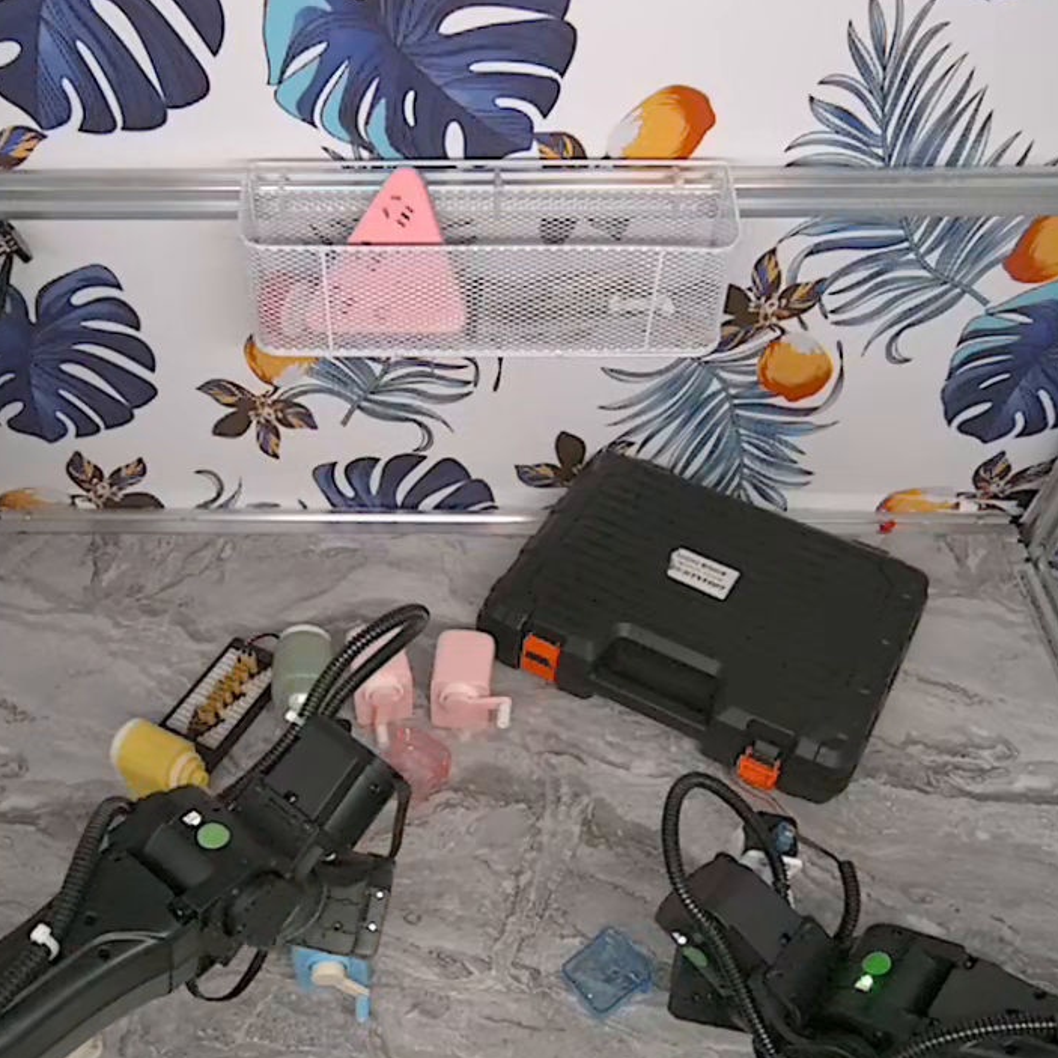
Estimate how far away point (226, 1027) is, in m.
0.889
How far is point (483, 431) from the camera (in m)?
1.196
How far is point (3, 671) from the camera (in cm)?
113.1
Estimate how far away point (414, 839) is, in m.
0.994
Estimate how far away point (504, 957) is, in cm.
92.7
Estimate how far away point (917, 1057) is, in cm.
55.9
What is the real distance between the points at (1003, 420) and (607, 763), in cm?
57.5
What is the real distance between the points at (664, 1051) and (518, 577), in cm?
45.3
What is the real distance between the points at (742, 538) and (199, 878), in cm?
77.3
